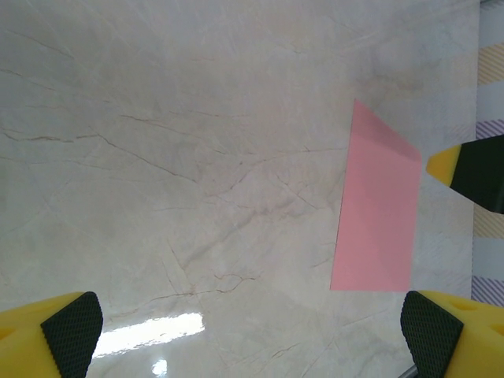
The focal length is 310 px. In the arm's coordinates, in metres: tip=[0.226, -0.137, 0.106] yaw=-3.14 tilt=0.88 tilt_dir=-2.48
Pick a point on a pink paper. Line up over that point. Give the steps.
Pink paper: pixel (375, 240)
Where the gripper would land: (126, 263)
Gap right in the image: about 0.276 m
Gap up in the image: about -0.012 m (measured in the arm's xy plane; from this camera angle, the point appears above the landing spot)
Image right, in the arm's axes = (cos(yaw), sin(yaw)) = (cos(-3.14), sin(-3.14)) = (-1.000, -0.002)
Image up, in the arm's axes = (-sin(yaw), cos(yaw)) = (0.002, -1.000)
Move = gap right * image right + gap up * image up = 0.276 * (-1.000, -0.002) + (-0.012) * (0.002, -1.000) = (-0.276, 0.011) m
Goal = tip + move = (0.226, -0.137) + (-0.276, 0.011) = (-0.050, -0.126) m
Distance to move = sqrt((-0.276)^2 + 0.011^2) = 0.276 m
Already lined up (within 0.02 m)? 0.276 >= 0.02, so no
